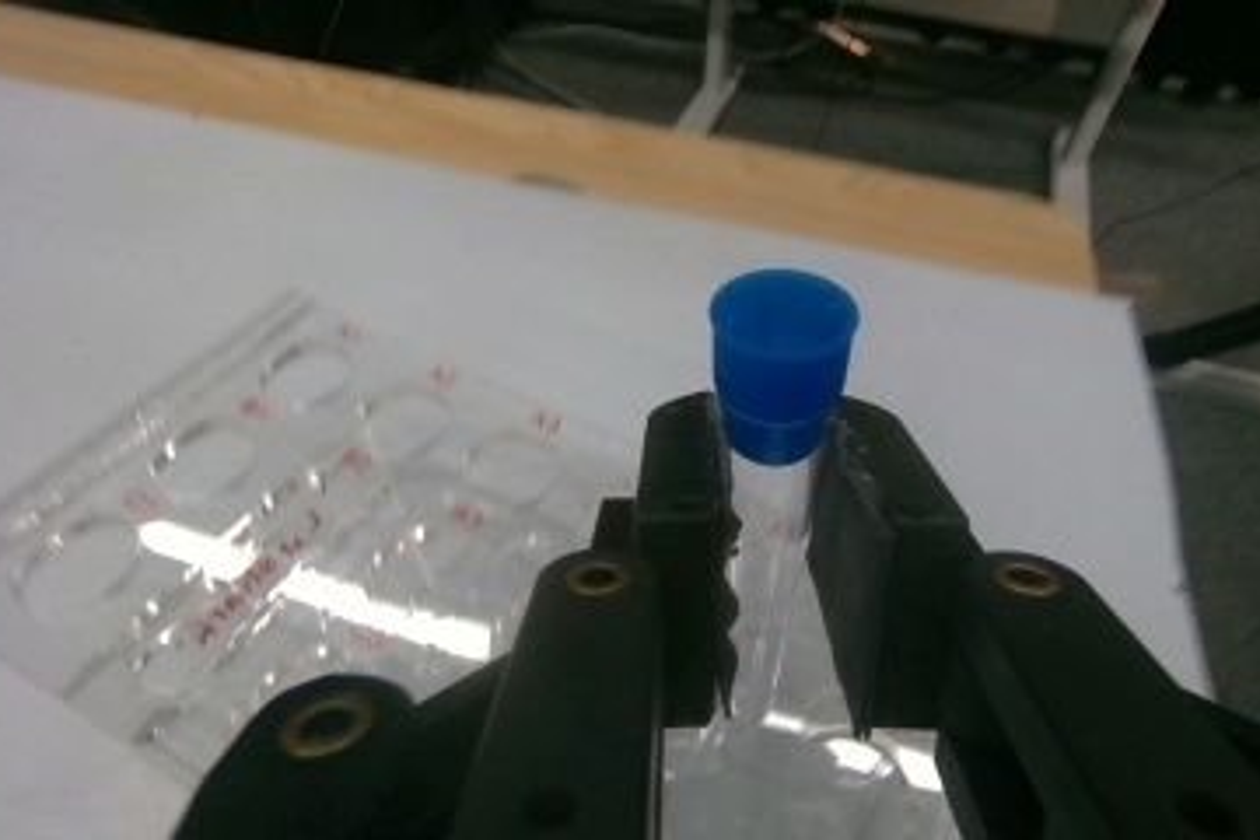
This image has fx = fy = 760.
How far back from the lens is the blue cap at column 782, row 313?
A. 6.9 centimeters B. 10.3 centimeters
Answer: A.
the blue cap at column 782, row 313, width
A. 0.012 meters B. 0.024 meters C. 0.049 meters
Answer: A.
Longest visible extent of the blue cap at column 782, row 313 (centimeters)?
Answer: 1.9 centimeters
